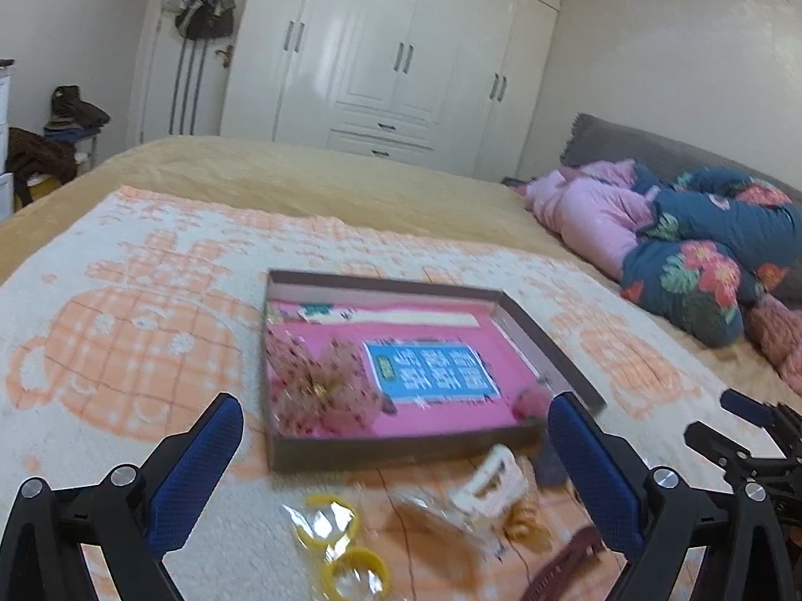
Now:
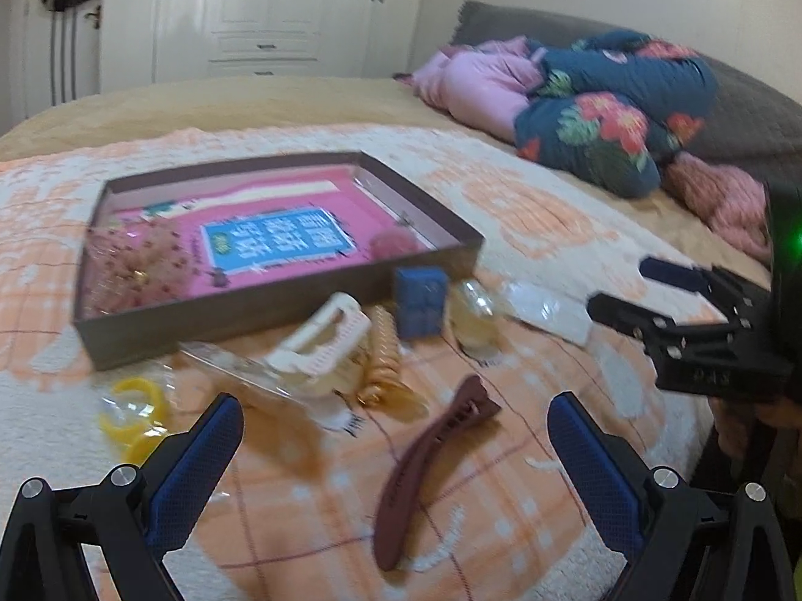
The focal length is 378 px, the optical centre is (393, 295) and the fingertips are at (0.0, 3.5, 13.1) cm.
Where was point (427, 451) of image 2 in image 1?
[550, 577]
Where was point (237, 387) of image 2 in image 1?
[418, 516]
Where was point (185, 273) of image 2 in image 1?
[369, 403]
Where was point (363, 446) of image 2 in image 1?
[508, 569]
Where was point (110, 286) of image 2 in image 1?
[296, 398]
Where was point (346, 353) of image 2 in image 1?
[510, 501]
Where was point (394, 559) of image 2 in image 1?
out of view
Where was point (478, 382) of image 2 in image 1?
[594, 531]
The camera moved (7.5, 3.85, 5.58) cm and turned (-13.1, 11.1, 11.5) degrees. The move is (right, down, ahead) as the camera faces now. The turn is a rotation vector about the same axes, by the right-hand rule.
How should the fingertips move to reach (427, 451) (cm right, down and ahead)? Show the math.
Match in image 1: (550, 577)
Lens distortion: too large to triangulate
Depth by eye ≈ 16.1 cm
Right of the camera ≈ 1.6 cm
Down from the camera ≈ 7.1 cm
From the fingertips = (right, down, depth) − fingertips = (1.6, 7.1, 16.1) − (0.0, 3.5, 13.1) = (1.6, 3.6, 3.0) cm
Is that point where the fingertips would close? no
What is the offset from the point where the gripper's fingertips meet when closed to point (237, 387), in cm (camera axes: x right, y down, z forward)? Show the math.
Match in image 1: (418, 516)
Lens distortion: too large to triangulate
Depth by eye ≈ 17.3 cm
Right of the camera ≈ -7.8 cm
Down from the camera ≈ 4.6 cm
From the fingertips = (right, down, depth) − fingertips = (-7.8, 4.6, 17.3) − (0.0, 3.5, 13.1) = (-7.8, 1.1, 4.2) cm
Is that point where the fingertips would close? no
